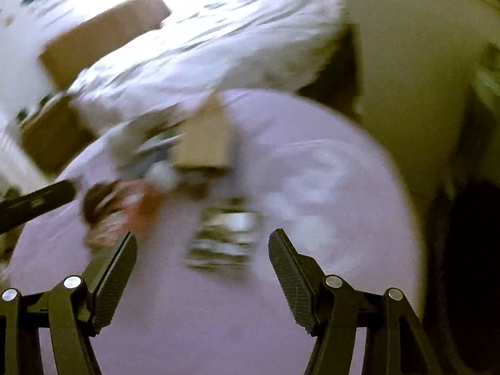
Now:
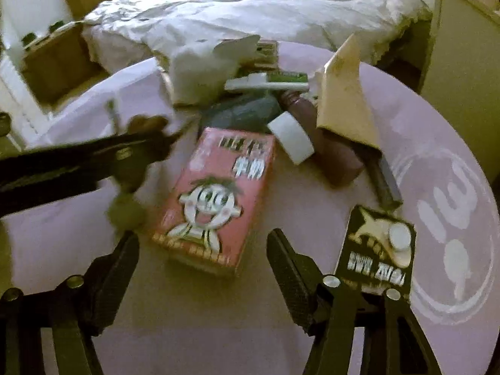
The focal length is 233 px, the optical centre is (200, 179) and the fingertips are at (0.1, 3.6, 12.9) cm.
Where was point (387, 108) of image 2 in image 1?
[259, 126]
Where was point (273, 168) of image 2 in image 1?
[157, 198]
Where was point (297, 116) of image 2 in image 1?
[169, 161]
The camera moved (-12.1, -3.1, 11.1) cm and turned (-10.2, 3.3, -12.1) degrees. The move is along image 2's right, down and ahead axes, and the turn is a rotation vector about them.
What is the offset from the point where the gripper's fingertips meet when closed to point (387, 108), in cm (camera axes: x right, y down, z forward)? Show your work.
Match in image 1: (259, 126)
Lens distortion: too large to triangulate
Estimated depth ≈ 18.2 cm
Right of the camera ≈ 20.2 cm
Down from the camera ≈ -7.7 cm
From the fingertips = (right, down, depth) - fingertips = (20.2, -7.7, 18.2) - (0.1, 3.6, 12.9) = (20.1, -11.3, 5.3) cm
Between the fingers? no
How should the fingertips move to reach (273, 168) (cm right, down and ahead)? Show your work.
Match in image 1: (157, 198)
Lens distortion: small
With the camera's turn undone = (157, 198) rotated by (10.2, -3.3, 12.1) degrees = (144, 146)
Disparity in x = 144 - 273 = -129 px
Pixels from centre = 144 - 200 = -56 px
Depth = (focal length × move right - pixels from centre × move ahead) / disparity = (233 × (-12.1) - (-56) × 11.1) / (-129) = (-2819.3 - (-621.6)) / (-129) = -2197.7 / (-129) = 17.0 cm
Right of the camera ≈ 5.6 cm
Down from the camera ≈ -0.8 cm
From the fingertips = (right, down, depth) - fingertips = (5.6, -0.8, 17.0) - (0.1, 3.6, 12.9) = (5.5, -4.4, 4.1) cm
Between the fingers? no
